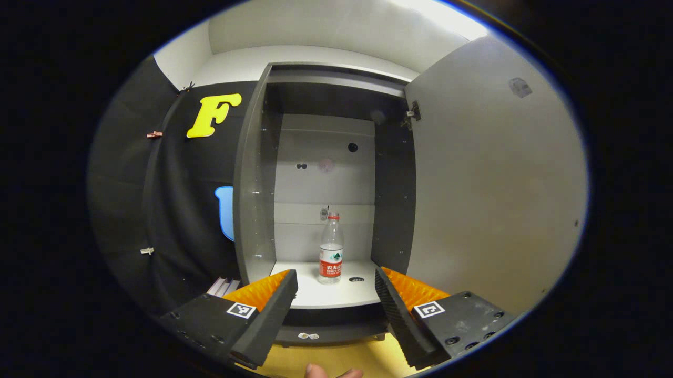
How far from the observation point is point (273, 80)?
293 mm

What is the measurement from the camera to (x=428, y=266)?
272 millimetres

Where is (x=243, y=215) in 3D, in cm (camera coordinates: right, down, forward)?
(-16.5, 4.9, 26.6)

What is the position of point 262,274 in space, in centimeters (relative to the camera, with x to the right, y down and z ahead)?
(-18.1, 23.6, 34.3)

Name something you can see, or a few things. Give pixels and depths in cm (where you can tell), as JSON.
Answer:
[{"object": "clear plastic bottle", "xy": [330, 254]}, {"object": "grey cabinet", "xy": [255, 172], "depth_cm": 33.2}, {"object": "wooden tabletop", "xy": [336, 359]}]

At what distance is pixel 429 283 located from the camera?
25.3 cm

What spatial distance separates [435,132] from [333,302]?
476 mm

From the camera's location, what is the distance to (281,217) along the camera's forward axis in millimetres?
540

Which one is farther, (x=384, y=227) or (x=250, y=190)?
(x=384, y=227)

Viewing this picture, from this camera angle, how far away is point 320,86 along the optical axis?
0.337 m

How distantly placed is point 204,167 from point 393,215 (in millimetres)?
843

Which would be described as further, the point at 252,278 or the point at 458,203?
the point at 252,278

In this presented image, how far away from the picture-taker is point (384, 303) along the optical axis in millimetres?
100

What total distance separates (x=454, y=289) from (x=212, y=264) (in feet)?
3.155

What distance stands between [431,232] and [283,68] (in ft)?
1.785

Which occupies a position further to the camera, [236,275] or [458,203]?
[236,275]

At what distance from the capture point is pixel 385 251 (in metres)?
0.483

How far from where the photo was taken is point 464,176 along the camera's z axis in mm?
214
